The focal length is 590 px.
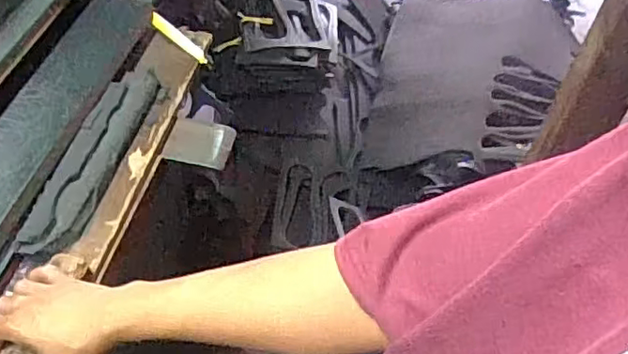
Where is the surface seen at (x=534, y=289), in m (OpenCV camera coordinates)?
(0.117, 0.059, 0.318)

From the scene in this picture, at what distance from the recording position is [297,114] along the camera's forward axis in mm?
1804

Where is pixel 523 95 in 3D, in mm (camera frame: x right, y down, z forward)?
(627, -245, 1779)

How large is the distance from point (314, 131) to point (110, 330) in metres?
1.366

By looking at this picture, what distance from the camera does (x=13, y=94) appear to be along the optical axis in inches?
27.36

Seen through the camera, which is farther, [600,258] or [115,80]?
[115,80]

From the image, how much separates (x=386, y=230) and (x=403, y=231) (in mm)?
13

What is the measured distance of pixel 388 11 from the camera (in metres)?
2.209

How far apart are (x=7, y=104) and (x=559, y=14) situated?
1978 millimetres

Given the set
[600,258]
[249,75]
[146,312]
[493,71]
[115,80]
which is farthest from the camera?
[493,71]

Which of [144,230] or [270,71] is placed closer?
[144,230]

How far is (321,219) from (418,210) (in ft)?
4.401

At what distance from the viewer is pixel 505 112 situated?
172.3 centimetres

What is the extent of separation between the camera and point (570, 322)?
1.026 feet

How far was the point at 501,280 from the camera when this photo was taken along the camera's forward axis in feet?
1.061

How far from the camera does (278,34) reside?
1.802 metres

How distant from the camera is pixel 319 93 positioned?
72.32 inches

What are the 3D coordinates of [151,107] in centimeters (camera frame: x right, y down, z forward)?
(-22.0, -9.4, 79.6)

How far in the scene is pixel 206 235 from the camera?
1.638m

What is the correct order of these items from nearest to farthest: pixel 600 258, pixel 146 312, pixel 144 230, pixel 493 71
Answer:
pixel 600 258, pixel 146 312, pixel 144 230, pixel 493 71

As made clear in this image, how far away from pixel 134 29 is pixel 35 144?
0.260m

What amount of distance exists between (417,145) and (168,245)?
80.5cm
